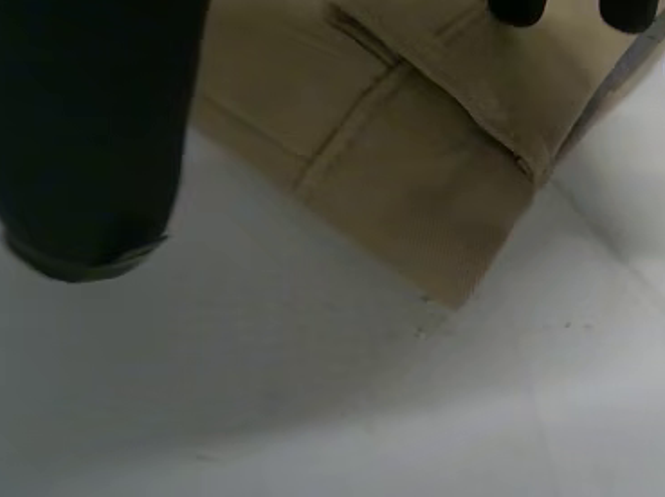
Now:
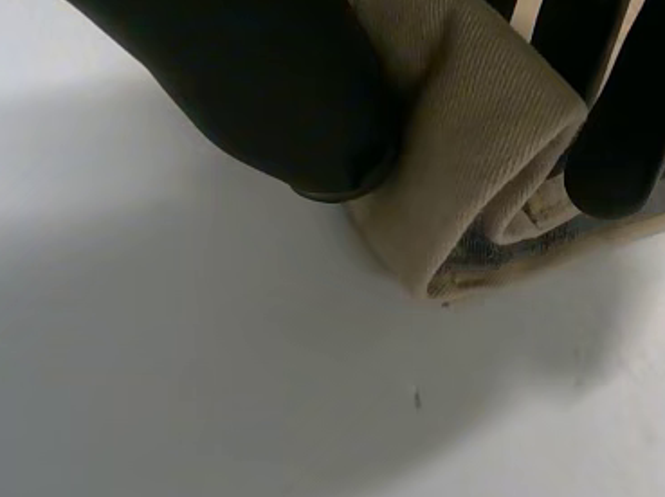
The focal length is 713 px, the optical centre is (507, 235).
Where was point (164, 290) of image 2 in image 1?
out of view
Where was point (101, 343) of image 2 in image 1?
out of view
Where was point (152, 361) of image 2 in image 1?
out of view
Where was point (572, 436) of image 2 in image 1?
[153, 352]
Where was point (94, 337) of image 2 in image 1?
out of view
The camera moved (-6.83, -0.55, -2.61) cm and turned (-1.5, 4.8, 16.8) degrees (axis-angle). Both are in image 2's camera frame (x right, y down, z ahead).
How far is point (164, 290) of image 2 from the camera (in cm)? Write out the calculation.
Same point in image 1: out of view, so can't triangulate
Depth by eye ≈ 10.3 cm
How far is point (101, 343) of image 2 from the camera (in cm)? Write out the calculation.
Same point in image 1: out of view, so can't triangulate
Depth by eye ≈ 9.5 cm
